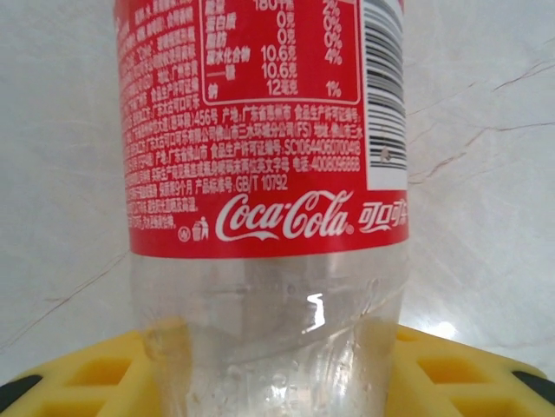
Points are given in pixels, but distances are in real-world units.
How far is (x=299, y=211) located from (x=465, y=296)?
104 mm

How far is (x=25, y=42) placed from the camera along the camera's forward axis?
0.408 feet

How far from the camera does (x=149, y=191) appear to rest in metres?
0.060

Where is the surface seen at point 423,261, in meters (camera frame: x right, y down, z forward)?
(0.056, 0.019, 0.125)

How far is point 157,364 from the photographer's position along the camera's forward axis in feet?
0.218

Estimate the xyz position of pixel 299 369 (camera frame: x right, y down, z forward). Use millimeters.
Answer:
(4, 26, 55)

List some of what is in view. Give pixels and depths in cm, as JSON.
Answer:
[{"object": "Coca-Cola bottle", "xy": [269, 174], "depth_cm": 5.2}]

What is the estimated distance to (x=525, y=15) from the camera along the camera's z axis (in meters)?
0.129

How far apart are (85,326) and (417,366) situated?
0.369 feet

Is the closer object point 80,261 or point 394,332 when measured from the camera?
point 394,332

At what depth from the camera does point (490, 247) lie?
4.96 inches

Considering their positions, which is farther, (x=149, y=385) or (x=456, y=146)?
(x=456, y=146)

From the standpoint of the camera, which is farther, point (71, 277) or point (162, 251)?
point (71, 277)

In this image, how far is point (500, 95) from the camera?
12.8 centimetres

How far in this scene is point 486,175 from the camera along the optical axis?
0.127 meters

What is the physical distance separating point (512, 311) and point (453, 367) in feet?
0.247

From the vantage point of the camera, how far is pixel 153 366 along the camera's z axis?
0.066m

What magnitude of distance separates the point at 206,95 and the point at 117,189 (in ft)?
0.284
